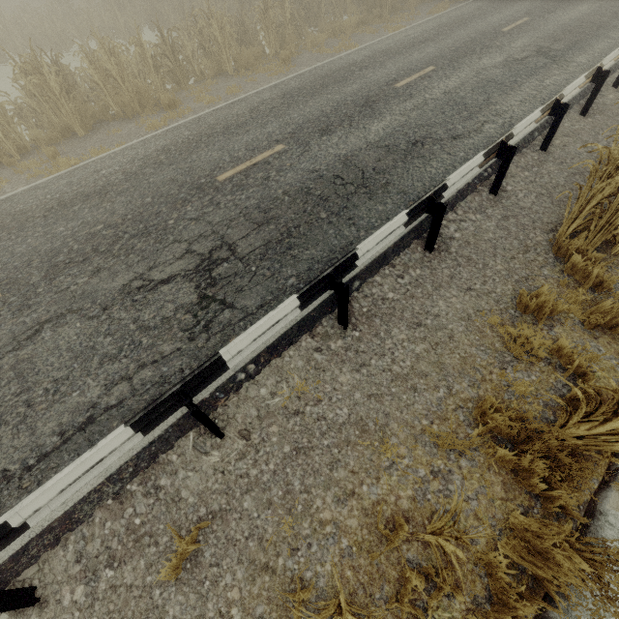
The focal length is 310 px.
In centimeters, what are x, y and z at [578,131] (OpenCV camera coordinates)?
(591, -391, 679)

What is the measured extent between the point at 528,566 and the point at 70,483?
3817mm

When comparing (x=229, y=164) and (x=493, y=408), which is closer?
(x=493, y=408)

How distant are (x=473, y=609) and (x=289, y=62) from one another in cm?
1455

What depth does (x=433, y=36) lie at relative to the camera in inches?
432

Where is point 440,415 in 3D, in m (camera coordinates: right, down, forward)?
(1.46, 1.18, 3.46)

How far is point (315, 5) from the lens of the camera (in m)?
14.1

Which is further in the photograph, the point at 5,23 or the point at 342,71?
the point at 5,23

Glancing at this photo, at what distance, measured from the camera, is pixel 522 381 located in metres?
3.48

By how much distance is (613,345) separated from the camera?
379 cm

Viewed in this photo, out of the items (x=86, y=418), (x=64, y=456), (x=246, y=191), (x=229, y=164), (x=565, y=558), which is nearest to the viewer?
(x=565, y=558)

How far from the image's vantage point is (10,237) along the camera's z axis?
227 inches

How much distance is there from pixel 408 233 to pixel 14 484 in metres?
5.92

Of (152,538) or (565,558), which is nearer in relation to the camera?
(565,558)

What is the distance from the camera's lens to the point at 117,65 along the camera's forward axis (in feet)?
28.8

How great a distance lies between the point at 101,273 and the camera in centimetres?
493

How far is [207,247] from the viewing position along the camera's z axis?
511 centimetres

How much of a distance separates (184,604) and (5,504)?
2.11m

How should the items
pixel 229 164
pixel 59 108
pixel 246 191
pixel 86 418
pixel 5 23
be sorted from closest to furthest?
pixel 86 418 → pixel 246 191 → pixel 229 164 → pixel 59 108 → pixel 5 23

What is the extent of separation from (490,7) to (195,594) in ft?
65.0

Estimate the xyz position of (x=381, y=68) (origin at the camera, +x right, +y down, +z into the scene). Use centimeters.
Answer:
(220, -735, 943)

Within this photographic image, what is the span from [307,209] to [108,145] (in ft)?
22.0

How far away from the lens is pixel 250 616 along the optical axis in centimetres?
261
